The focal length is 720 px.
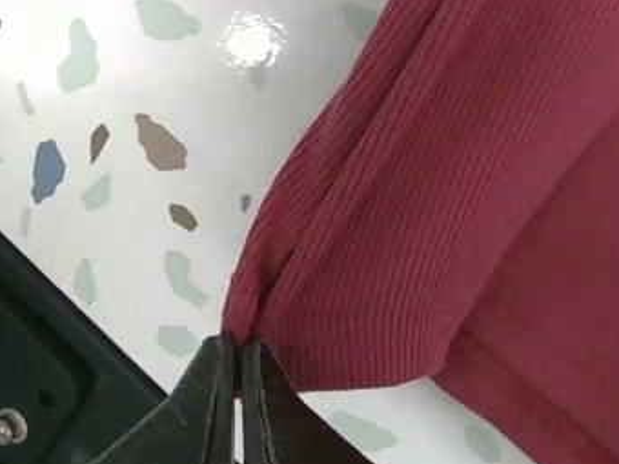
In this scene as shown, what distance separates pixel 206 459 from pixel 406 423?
12.9cm

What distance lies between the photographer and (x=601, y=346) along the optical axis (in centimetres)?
17.9

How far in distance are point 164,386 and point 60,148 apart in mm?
83

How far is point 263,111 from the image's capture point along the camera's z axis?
19.9 centimetres

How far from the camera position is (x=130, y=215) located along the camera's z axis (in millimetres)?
219

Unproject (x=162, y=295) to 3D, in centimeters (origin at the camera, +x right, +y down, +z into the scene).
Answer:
(-4.6, 2.0, 22.1)

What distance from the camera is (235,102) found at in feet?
0.658

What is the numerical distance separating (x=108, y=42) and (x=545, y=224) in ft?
0.433

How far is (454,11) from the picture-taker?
145 mm

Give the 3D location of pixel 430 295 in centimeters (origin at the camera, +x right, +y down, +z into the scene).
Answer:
(2.6, 1.4, 16.0)

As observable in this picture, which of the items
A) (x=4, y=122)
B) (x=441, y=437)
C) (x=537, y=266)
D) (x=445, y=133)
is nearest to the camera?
(x=445, y=133)

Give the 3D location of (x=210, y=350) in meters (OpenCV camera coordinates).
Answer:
(-0.019, 0.022, 0.132)

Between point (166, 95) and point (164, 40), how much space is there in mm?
15

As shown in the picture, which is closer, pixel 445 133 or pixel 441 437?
pixel 445 133

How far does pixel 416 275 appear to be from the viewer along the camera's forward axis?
0.512 feet

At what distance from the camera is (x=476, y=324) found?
0.186m

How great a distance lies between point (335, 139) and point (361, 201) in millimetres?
14

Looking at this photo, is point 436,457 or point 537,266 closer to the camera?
point 537,266

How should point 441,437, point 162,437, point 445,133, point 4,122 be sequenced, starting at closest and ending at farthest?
point 162,437 → point 445,133 → point 441,437 → point 4,122

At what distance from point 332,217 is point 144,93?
91mm

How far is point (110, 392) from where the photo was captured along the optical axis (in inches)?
9.13

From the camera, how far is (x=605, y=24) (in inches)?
6.06

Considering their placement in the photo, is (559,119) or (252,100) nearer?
(559,119)
